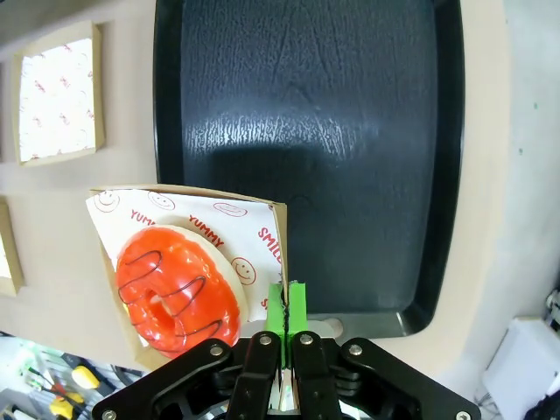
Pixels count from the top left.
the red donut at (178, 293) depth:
14.4 cm
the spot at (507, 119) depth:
27.5 cm
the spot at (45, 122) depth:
29.5 cm
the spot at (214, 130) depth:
29.0 cm
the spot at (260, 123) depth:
28.8 cm
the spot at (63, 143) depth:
30.3 cm
